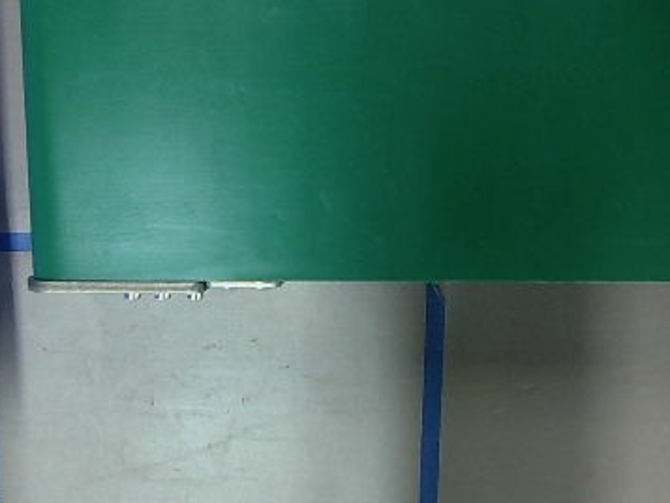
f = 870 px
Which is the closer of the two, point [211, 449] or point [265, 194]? Point [265, 194]
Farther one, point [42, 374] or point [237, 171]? Point [42, 374]
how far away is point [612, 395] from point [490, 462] 7.3 centimetres
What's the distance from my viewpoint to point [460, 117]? 37.6 centimetres
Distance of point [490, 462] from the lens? 45.9 centimetres
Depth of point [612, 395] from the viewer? 45.1 centimetres
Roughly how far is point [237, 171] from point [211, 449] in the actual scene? 16.3 centimetres
